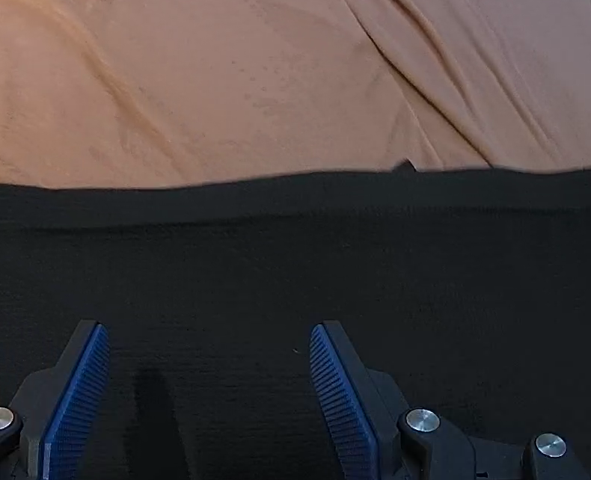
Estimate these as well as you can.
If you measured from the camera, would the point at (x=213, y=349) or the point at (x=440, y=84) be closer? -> the point at (x=213, y=349)
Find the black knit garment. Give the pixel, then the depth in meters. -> (x=427, y=275), 0.194 m
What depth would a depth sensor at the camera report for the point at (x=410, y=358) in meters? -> around 0.177 m
